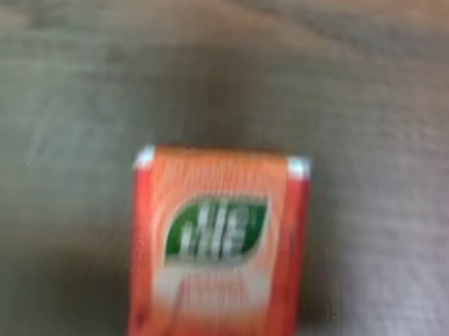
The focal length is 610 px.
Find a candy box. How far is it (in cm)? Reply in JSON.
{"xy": [217, 212], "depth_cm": 12.7}
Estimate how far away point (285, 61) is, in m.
0.14
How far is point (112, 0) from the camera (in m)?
0.14
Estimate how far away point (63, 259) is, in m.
0.14
